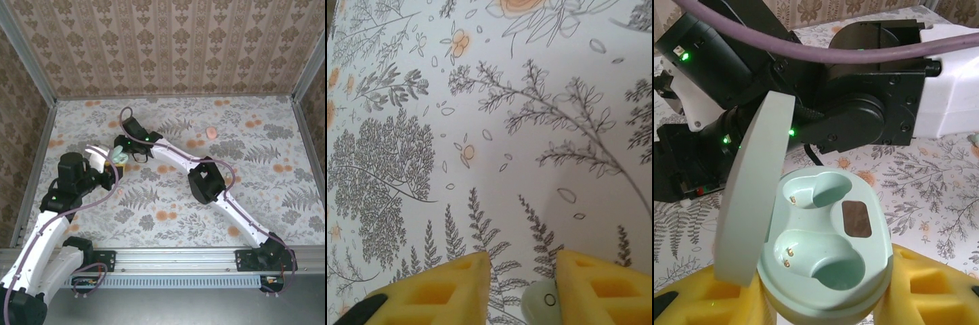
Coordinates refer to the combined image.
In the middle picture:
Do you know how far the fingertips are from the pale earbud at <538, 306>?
It measures 1.8 cm.
